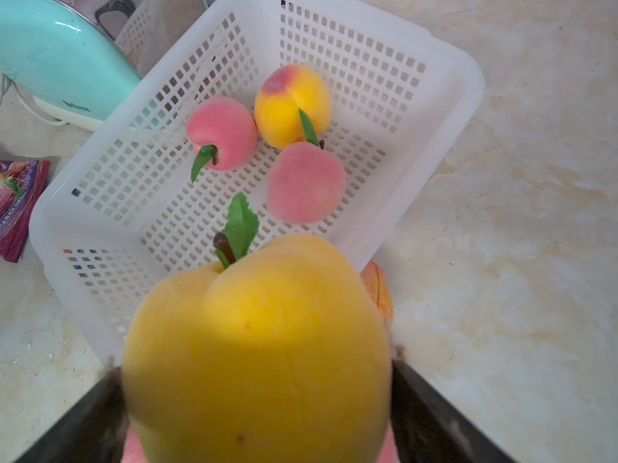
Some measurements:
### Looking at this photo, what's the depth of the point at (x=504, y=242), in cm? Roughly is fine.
32cm, roughly.

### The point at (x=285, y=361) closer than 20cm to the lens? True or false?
true

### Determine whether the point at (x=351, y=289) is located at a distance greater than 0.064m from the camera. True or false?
true

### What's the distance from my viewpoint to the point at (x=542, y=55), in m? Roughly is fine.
The camera is 0.37m from the point at (x=542, y=55).

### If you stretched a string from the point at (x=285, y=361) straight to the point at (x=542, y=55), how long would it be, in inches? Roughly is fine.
About 18in.

